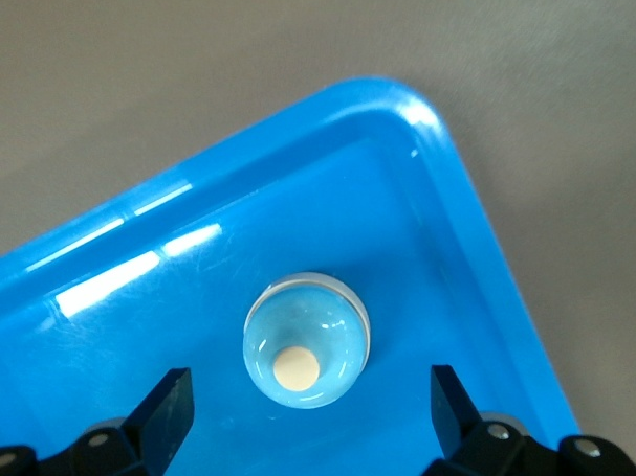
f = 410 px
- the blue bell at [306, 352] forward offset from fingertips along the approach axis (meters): 0.01
